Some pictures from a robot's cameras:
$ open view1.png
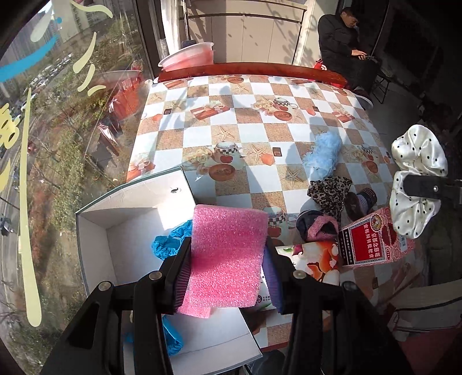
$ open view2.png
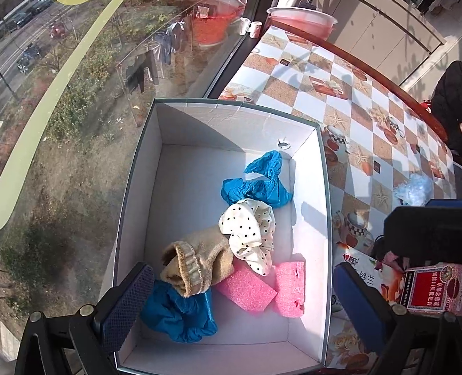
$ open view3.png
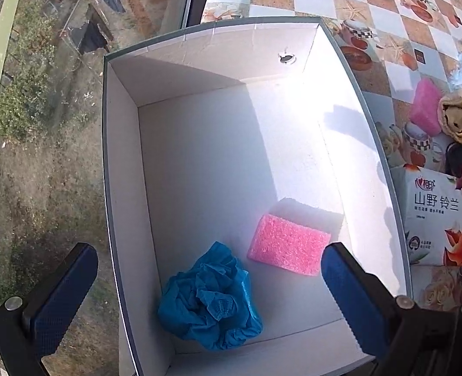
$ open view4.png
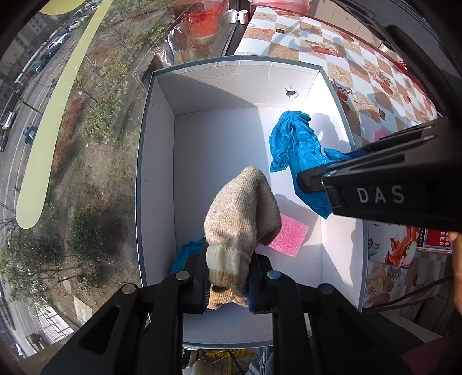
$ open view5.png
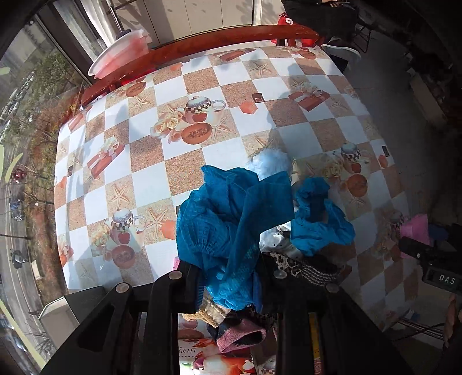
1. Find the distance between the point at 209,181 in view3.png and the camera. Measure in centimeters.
27.2 centimetres
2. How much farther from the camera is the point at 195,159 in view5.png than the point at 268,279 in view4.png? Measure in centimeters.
20.2 centimetres
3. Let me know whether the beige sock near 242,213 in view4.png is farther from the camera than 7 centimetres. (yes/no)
yes
